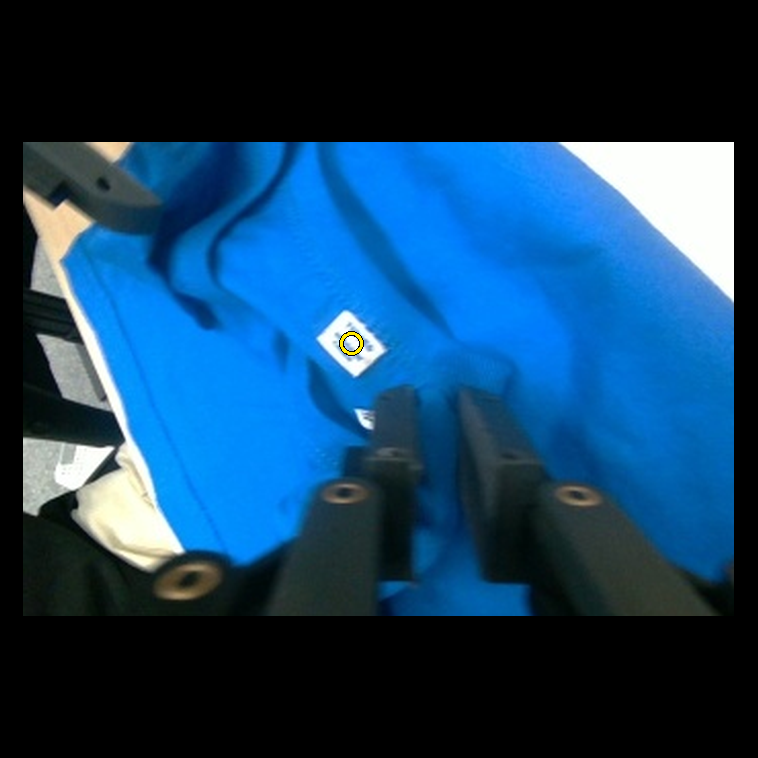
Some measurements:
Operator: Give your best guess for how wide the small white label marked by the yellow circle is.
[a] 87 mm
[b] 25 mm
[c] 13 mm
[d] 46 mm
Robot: [c]
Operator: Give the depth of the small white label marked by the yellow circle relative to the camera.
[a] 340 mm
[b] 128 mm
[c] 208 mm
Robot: [b]
